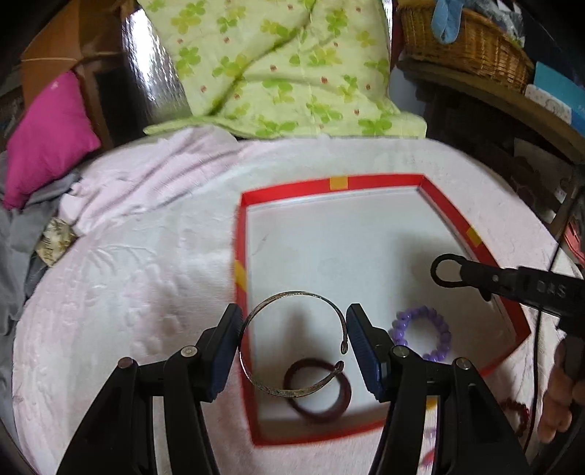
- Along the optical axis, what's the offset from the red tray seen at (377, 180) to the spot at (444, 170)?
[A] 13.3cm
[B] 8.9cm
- B
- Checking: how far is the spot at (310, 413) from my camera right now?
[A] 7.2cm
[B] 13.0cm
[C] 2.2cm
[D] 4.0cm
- B
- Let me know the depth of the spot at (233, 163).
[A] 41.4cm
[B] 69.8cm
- A
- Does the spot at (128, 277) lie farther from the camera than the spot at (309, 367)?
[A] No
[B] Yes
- B
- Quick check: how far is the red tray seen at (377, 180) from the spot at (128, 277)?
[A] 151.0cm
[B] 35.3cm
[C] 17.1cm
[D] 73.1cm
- B
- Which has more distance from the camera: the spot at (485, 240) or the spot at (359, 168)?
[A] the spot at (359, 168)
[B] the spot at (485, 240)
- A
